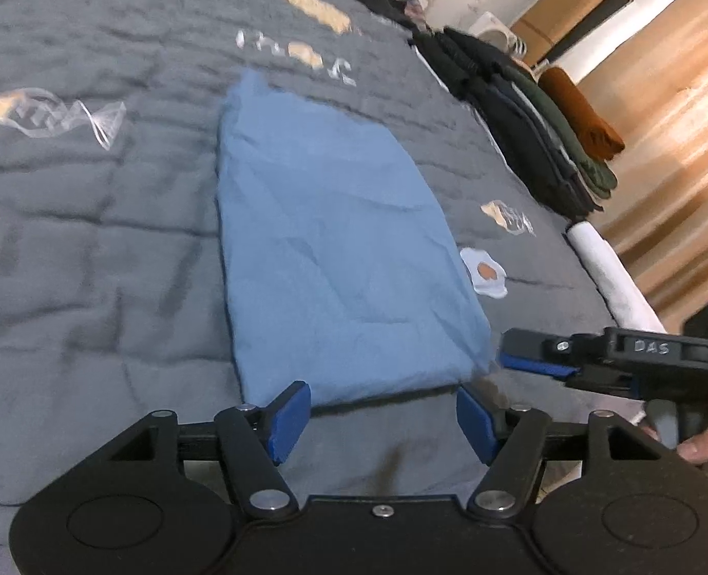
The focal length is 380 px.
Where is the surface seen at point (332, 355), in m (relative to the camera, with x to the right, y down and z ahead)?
(-0.011, 0.034, 0.193)

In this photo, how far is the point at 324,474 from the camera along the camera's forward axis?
0.180 meters

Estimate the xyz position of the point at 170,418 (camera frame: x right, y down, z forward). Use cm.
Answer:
(-4.8, 3.3, 8.8)

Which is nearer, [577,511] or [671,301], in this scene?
[577,511]

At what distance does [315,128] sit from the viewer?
0.288 m

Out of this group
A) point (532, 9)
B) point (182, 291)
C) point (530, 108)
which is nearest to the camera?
point (182, 291)

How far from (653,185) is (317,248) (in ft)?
5.446

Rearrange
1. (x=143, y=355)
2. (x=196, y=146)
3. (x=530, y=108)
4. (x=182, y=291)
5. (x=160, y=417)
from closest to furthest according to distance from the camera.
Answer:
(x=160, y=417) → (x=143, y=355) → (x=182, y=291) → (x=196, y=146) → (x=530, y=108)

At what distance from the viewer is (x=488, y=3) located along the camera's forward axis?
165.6cm

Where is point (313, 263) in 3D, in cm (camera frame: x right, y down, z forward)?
(-2.2, -1.4, 21.5)

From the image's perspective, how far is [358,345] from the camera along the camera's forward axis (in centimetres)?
20.5

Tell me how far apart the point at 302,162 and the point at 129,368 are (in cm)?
17.0

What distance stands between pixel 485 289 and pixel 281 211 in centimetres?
23.7

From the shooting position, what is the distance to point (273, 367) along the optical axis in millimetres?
175

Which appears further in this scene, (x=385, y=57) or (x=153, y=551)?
(x=385, y=57)

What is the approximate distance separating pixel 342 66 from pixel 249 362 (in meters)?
0.512

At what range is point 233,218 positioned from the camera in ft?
0.683

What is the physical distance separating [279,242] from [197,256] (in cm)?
5.1

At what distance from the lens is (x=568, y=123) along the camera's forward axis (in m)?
0.657

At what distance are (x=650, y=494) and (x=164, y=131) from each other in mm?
324

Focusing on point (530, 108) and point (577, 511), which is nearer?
point (577, 511)

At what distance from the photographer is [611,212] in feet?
4.562

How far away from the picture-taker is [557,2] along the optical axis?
145.9 cm
